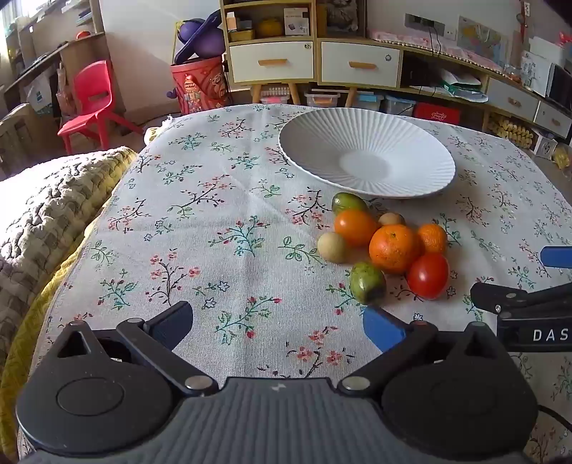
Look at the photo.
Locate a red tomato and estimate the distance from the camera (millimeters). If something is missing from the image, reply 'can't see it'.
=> [427, 275], 170 millimeters
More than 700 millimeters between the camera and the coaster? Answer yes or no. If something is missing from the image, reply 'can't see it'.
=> can't see it
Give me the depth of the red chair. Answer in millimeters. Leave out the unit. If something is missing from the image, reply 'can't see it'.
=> 989
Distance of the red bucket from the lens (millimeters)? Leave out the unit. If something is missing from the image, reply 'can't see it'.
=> 1027
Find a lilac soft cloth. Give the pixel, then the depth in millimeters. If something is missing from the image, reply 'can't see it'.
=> can't see it
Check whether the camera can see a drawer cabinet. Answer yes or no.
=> yes
